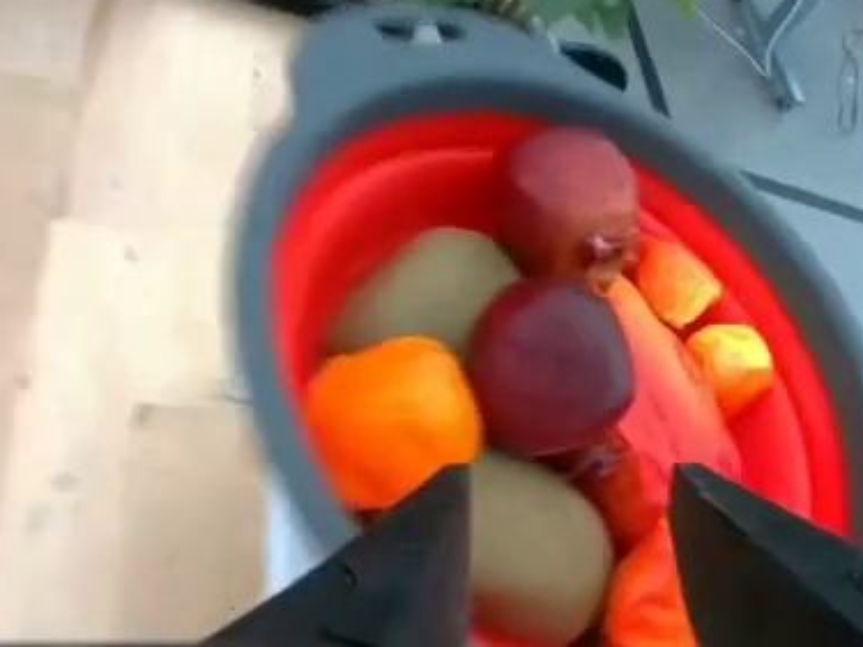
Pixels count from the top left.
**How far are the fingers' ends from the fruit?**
7.6 cm.

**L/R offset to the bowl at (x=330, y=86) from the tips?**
Left 5.2 cm.

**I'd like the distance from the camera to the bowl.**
18.3 cm.

